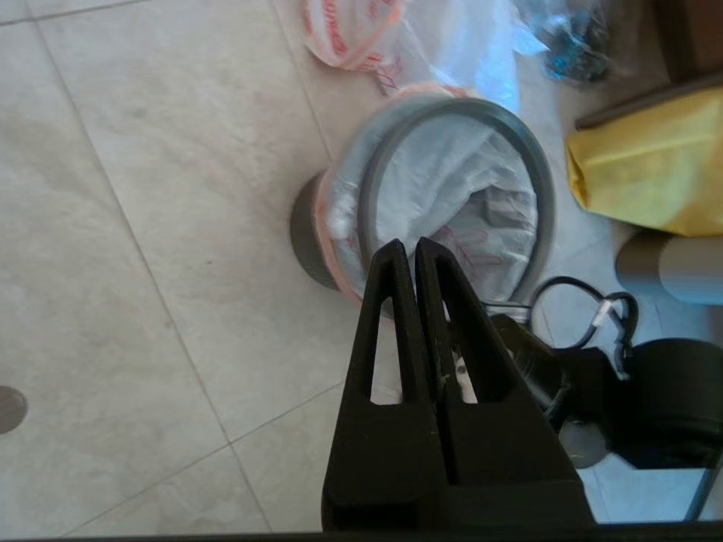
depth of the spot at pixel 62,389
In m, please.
0.637 meters

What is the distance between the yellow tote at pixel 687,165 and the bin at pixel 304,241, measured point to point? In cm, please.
62.9 centimeters

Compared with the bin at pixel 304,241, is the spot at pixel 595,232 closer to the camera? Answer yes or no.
no

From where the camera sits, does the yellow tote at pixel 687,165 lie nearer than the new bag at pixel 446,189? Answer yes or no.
no

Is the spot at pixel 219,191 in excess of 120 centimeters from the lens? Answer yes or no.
no

